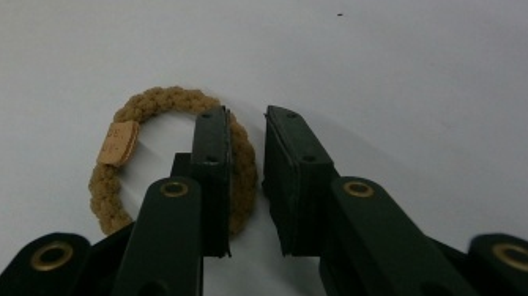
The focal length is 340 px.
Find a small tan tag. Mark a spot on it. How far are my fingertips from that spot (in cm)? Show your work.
Where the fingertips would meet: pixel (244, 131), depth ≈ 11.2 cm
Small tan tag: pixel (118, 145), depth ≈ 11.7 cm
Forward = object depth - fingertip depth = 11.7 - 11.2 = 0.5 cm
Right of the fingertips ≈ -4.2 cm
Down from the fingertips ≈ 0.5 cm
Total distance = √(forward² + right² + down²) = √(0.5² + (-4.2)² + 0.5²) = 4.3 cm
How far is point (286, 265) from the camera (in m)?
0.104
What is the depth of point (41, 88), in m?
0.136
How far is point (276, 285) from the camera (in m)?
0.102
